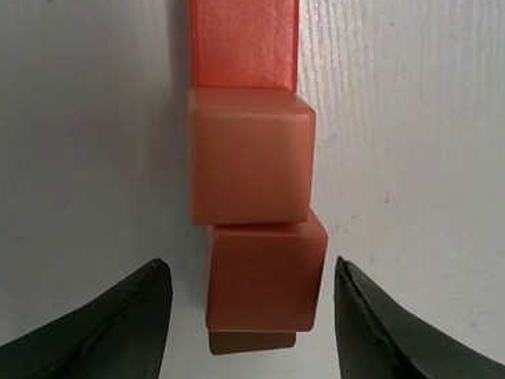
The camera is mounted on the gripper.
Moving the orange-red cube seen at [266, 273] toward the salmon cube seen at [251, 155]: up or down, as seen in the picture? Up.
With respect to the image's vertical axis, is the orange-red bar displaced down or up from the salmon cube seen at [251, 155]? Up.
